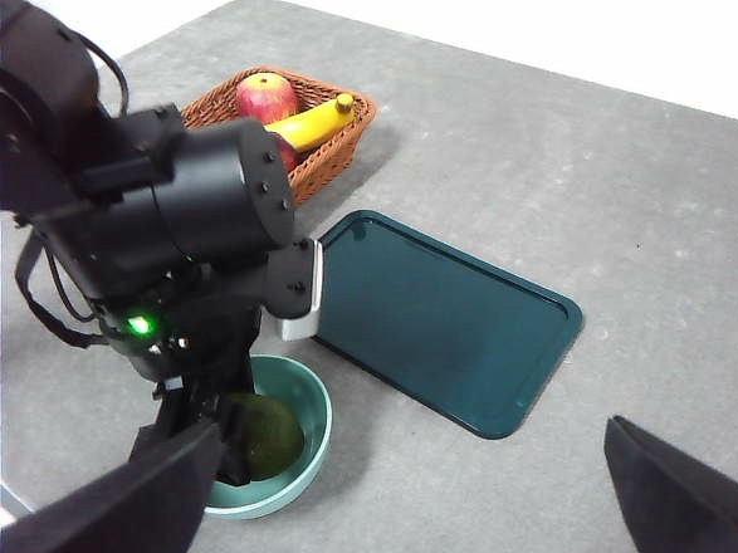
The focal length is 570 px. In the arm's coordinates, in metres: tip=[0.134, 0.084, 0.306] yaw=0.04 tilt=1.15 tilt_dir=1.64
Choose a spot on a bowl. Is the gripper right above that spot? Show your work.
Bowl: at (286, 380)
Going straight down, the gripper lands: below the image
Offset right in the image ≈ -0.108 m
Offset up in the image ≈ 0.187 m
Image right, in the arm's axes = (cos(yaw), sin(yaw)) = (cos(0.04), sin(0.04)) = (0.999, 0.040)
Image up, in the arm's axes = (-sin(yaw), cos(yaw)) = (-0.040, 0.999)
Move = offset right × image right + offset up × image up = -0.108 × (0.999, 0.040) + 0.187 × (-0.040, 0.999) = (-0.115, 0.182) m
Target = tip + move = (0.134, 0.084) + (-0.115, 0.182) = (0.019, 0.266) m
Distance to move = √((-0.115)² + 0.182²) = 0.215 m
Lined up (within 0.02 m)? 0.215 ≥ 0.02, so no
